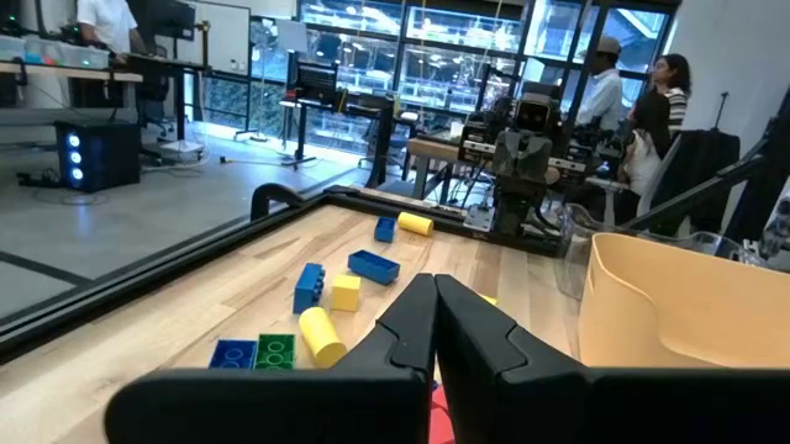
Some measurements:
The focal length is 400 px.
<question>Pulling a blind down over this picture from the top, which disappears first: the small blue block @ column 374, row 267 or the green brick @ column 275, row 344?</question>
<answer>The small blue block</answer>
<question>If the green brick @ column 275, row 344 were pushed to the right in the image, would it end up nearer the photo's centre?</question>
<answer>Yes</answer>
